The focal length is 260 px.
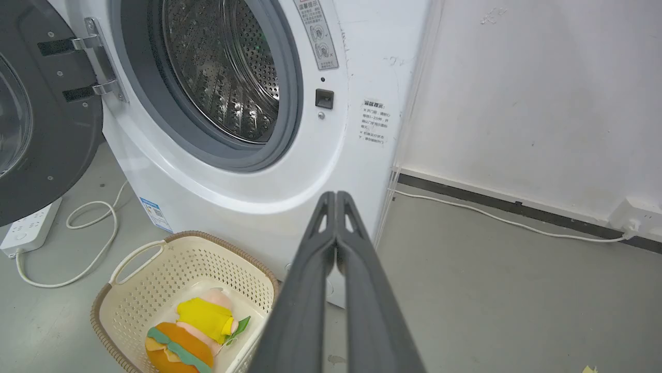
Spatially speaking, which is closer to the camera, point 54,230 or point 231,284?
point 231,284

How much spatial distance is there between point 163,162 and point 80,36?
247mm

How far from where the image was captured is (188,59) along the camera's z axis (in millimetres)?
492

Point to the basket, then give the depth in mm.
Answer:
(207, 239), 551 mm

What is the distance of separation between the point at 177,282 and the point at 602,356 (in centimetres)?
97.7

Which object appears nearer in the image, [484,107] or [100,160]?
[484,107]

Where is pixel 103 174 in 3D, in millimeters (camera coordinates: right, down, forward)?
(-882, -40, 968)

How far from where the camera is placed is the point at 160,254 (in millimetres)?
531

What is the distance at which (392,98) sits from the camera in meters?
0.258

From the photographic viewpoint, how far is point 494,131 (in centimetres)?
72.7

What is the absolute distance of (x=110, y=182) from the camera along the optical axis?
934 mm

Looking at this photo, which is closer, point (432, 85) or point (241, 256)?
point (241, 256)

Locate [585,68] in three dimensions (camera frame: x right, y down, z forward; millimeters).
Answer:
(610, -277, 566)

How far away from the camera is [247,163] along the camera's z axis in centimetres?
42.9

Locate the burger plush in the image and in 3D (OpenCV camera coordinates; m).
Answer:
(176, 346), at (-0.267, 0.283, 0.432)

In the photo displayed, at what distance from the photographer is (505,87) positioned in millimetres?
656

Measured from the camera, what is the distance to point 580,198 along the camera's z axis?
2.395 feet

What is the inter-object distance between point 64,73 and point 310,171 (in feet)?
1.393

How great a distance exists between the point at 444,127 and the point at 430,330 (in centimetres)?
56.3
